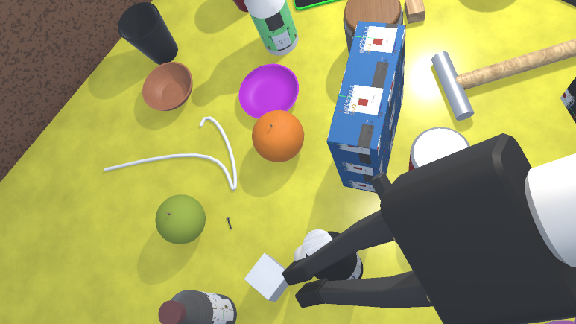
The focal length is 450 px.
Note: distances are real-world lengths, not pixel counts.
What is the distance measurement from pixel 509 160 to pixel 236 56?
27.12 inches

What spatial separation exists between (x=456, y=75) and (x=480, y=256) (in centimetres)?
55.5

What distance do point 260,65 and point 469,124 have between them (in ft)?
1.204

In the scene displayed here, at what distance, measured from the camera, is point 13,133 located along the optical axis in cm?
82.2

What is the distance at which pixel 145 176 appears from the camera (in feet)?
2.584

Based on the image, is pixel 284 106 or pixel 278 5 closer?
pixel 278 5

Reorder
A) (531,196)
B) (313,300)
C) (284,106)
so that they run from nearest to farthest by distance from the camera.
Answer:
(531,196) → (313,300) → (284,106)

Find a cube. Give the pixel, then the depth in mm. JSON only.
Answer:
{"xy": [267, 278], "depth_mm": 635}

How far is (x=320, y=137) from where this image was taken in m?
0.739

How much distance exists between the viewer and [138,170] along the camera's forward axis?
79.5 cm

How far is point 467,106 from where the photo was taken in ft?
2.217

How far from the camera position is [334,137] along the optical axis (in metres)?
0.524

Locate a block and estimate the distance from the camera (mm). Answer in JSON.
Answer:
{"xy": [414, 8], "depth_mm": 749}

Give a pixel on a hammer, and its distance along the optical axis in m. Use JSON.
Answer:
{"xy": [504, 69], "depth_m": 0.683}

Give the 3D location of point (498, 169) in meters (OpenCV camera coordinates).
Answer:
(0.086, 0.003, 0.186)

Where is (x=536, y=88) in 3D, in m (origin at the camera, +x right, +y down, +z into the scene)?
(0.373, -0.111, 0.688)

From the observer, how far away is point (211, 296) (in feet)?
1.998

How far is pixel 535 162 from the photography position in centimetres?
65.3

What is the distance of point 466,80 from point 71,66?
0.709 meters
